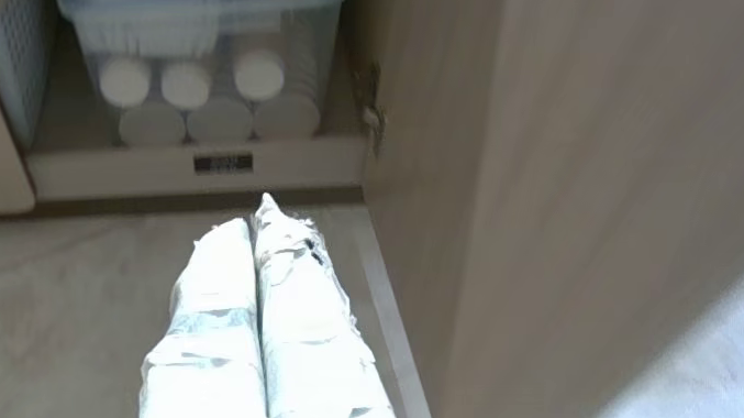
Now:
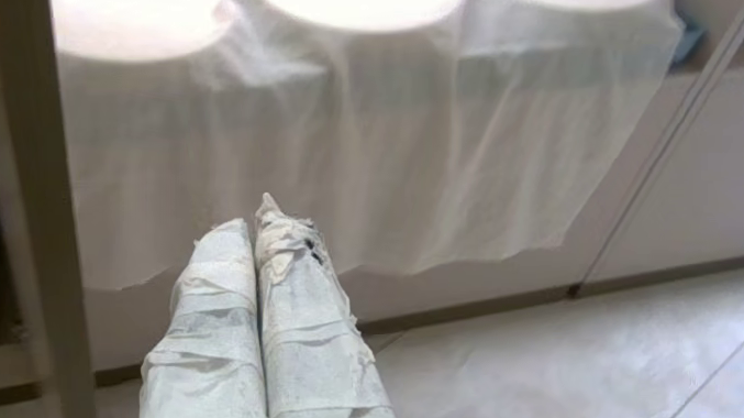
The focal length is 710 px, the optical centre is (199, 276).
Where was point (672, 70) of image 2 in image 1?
out of view
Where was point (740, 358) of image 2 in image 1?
out of view
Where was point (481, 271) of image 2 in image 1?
out of view
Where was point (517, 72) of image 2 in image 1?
out of view
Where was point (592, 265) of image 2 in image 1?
out of view
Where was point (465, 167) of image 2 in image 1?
out of view
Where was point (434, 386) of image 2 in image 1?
out of view
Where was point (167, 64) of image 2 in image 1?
out of view
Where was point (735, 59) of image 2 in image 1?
out of view
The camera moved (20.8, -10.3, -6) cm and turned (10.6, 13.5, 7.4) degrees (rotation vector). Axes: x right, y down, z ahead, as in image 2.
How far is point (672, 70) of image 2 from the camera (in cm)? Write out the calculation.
Same point in image 1: out of view, so can't triangulate
Estimated depth ≈ 86.3 cm
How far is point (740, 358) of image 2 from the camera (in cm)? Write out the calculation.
Same point in image 1: out of view, so can't triangulate
Estimated depth ≈ 111.0 cm
